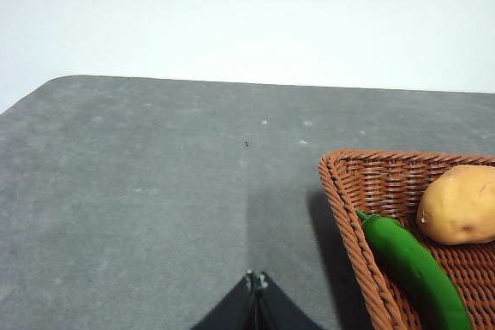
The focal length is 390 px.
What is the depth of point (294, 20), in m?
0.68
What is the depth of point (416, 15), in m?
0.68
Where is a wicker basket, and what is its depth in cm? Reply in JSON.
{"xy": [353, 215], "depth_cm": 27.1}
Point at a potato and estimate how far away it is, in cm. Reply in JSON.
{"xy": [470, 205], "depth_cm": 29.4}
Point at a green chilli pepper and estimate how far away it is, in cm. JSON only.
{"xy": [421, 278], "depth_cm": 25.5}
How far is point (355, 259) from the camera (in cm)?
23.9
